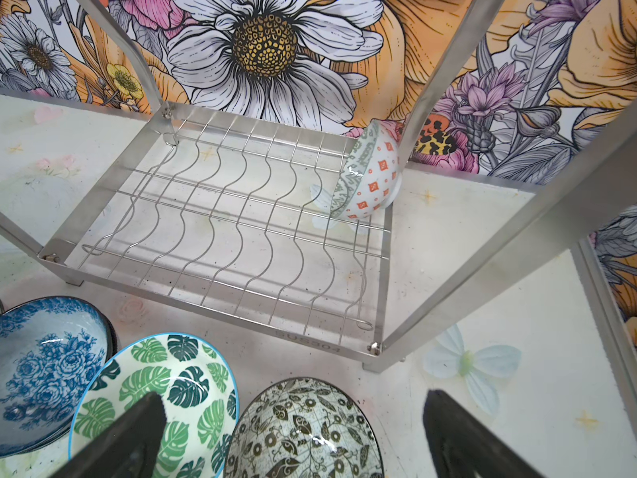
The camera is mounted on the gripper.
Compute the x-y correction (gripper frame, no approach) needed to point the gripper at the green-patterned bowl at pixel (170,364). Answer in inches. left: 4.5 inches; down: 4.5 inches
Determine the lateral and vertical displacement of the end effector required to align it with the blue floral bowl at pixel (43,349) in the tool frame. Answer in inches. left: 9.7 inches; down: 4.4 inches
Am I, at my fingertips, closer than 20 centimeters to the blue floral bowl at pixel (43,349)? no
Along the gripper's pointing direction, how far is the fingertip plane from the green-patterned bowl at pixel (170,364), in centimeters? 12.3 centimeters
